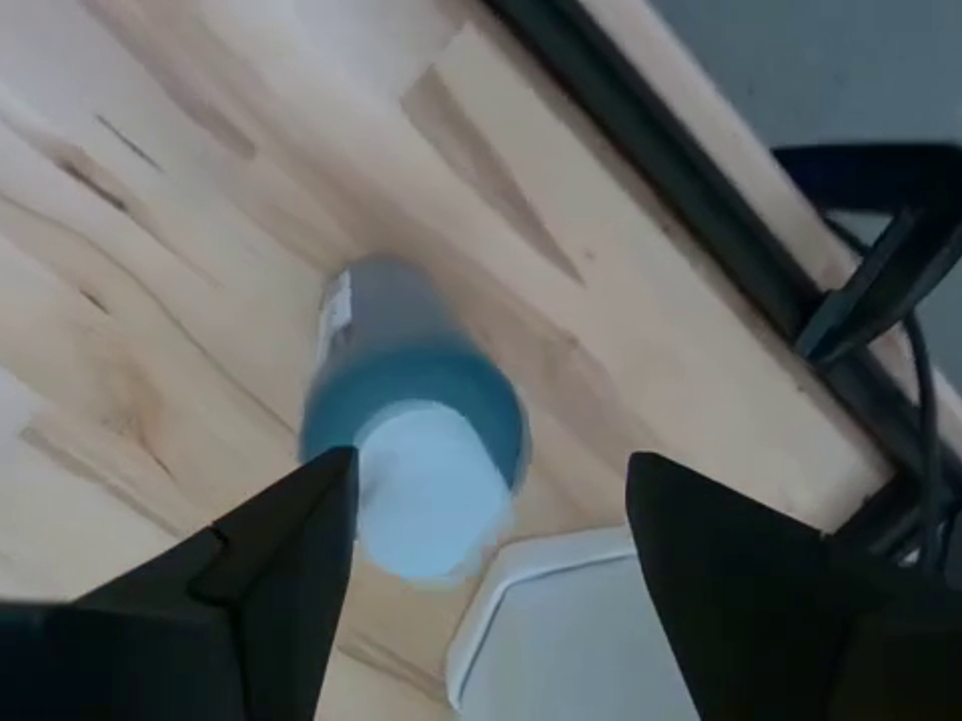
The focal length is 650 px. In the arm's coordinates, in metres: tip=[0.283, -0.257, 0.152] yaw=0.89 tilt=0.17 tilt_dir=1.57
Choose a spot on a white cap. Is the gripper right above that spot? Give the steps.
White cap: at (435, 511)
Going straight down, the gripper lands at: (482, 445)
Offset right in the image ~ -0.009 m
Offset up in the image ~ -0.011 m
Image right, in the arm's axes = (cos(yaw), sin(yaw)) = (cos(0.89), sin(0.89)) = (0.629, 0.777)
Image up, in the arm's axes = (-sin(yaw), cos(yaw)) = (-0.777, 0.629)
Move = offset right * image right + offset up * image up = -0.009 * (0.629, 0.777) + (-0.011) * (-0.777, 0.629) = (0.003, -0.014) m
Goal = tip + move = (0.283, -0.257) + (0.003, -0.014) = (0.286, -0.271) m
Distance to move = sqrt(0.003**2 + (-0.014)**2) = 0.014 m
Lined up (within 0.02 m)? 0.014 < 0.02, so yes
